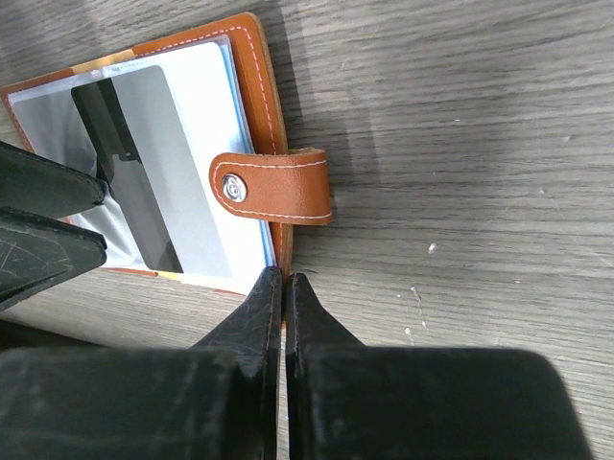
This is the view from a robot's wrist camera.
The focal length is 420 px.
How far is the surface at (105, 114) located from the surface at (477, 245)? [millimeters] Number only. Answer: 145
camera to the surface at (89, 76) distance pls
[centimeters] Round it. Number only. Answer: 16
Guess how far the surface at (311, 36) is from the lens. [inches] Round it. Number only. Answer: 5
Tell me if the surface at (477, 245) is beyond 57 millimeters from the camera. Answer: yes
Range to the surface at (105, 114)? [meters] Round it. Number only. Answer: 0.16
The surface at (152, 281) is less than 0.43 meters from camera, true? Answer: yes
